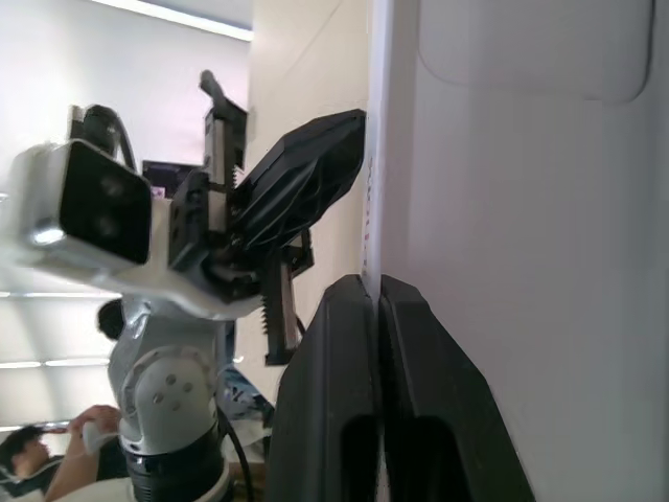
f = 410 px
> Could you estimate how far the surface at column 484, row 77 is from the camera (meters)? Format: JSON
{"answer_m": 0.114}
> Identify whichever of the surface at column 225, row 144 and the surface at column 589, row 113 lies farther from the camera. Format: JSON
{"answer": "surface at column 225, row 144"}
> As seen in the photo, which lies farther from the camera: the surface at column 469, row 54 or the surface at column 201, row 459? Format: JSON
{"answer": "surface at column 201, row 459"}
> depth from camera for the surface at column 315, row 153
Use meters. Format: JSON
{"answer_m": 0.127}
